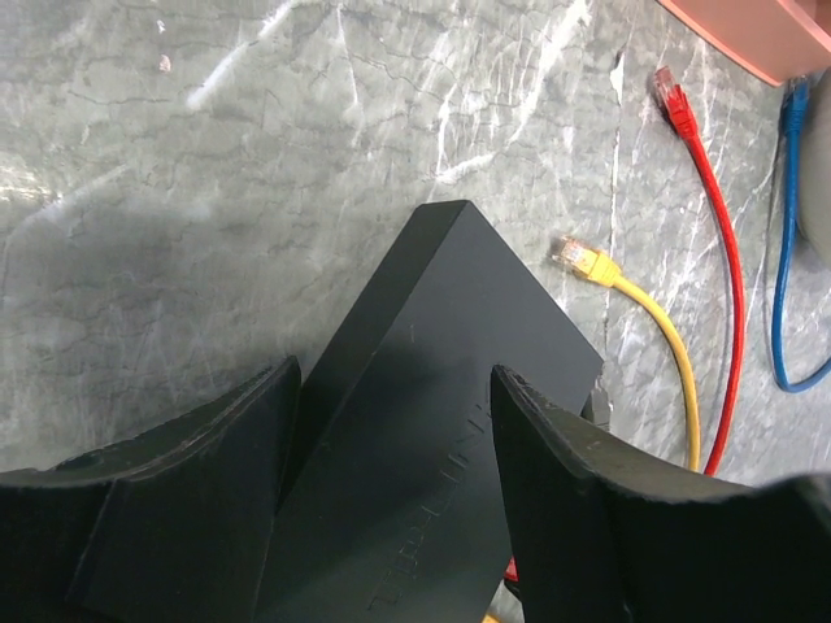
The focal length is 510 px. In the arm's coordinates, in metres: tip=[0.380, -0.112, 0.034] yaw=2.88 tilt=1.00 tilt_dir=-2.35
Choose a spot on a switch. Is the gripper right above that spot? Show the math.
Switch: pixel (442, 390)
Going straight down, the gripper lands at: (393, 375)
Gap right in the picture ≈ 0.015 m
Gap up in the picture ≈ -0.005 m
Picture right, in the arm's axes = (cos(yaw), sin(yaw)) = (cos(2.88), sin(2.88)) = (-0.966, 0.259)
Picture up, in the arm's axes = (-sin(yaw), cos(yaw)) = (-0.259, -0.966)
Move = gap right × picture right + gap up × picture up = 0.015 × (-0.966, 0.259) + (-0.005) × (-0.259, -0.966) = (-0.013, 0.009) m
New position = tip + move = (0.380, -0.112) + (-0.013, 0.009) = (0.367, -0.103) m
Length of the move = √((-0.013)² + 0.009²) = 0.016 m
Lined up (within 0.02 m)? 0.016 < 0.02, so yes
